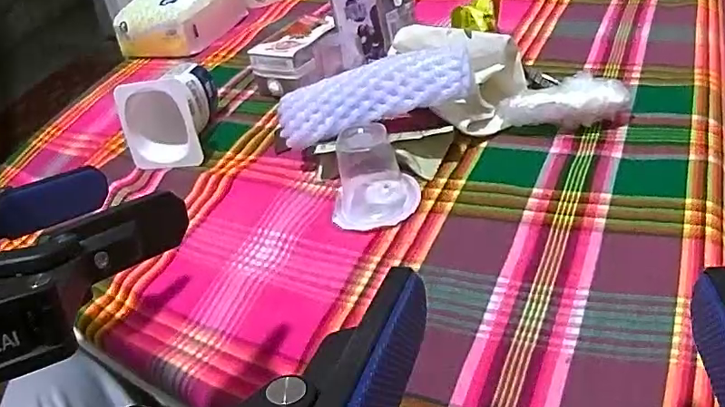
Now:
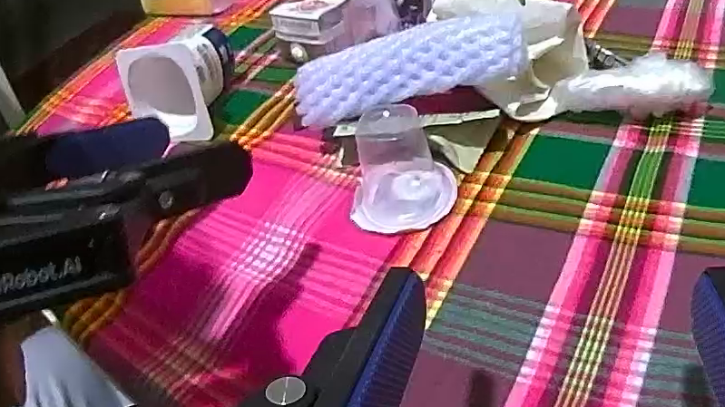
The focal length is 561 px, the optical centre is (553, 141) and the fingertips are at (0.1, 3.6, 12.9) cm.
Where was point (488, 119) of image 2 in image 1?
[444, 134]
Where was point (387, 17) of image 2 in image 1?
[352, 54]
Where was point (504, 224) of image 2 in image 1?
[461, 218]
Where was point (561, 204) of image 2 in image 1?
[507, 200]
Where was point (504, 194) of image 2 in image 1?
[460, 195]
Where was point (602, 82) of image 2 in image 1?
[538, 100]
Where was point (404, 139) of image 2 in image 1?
[377, 152]
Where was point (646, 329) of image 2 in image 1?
[580, 291]
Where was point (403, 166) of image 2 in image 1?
[374, 177]
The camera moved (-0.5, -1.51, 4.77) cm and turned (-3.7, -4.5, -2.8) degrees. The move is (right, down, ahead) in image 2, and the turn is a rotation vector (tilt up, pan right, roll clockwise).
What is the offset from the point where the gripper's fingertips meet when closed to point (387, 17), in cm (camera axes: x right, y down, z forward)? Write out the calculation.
Same point in image 1: (352, 54)
Lens distortion: too large to triangulate
Estimated depth ≈ 34.0 cm
Right of the camera ≈ -10.5 cm
Down from the camera ≈ -7.9 cm
Offset = (right, down, depth) - fingertips = (-10.5, -7.9, 34.0) - (0.1, 3.6, 12.9) = (-10.6, -11.5, 21.1) cm
Is that point where the fingertips would close? no
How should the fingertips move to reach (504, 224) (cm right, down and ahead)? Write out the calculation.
Same point in image 1: (461, 218)
Lens distortion: small
Without the rotation = (461, 218) rotated by (3.7, 4.5, 2.8) degrees = (504, 177)
Shift in y = 177 - 224 = -47 px
Pixels from centre = 177 - 141 = 36 px
Depth = (focal length · move down - pixels from centre · move ahead) / shift = (561 · (-1.51) - 36 · 4.77) / (-47) = (-847.11 - 171.72) / (-47) = -1018.83 / (-47) = 21.7 cm
Right of the camera = (x - centre x) · depth / focal length = (504 - 553) · 21.7 / 561 = -1.9 cm
Down from the camera = (y - centre y) · depth / focal length = (224 - 141) · 21.7 / 561 = 3.2 cm
Offset = (right, down, depth) - fingertips = (-1.9, 3.2, 21.7) - (0.1, 3.6, 12.9) = (-2.0, -0.4, 8.8) cm
Is that point where the fingertips would close? no
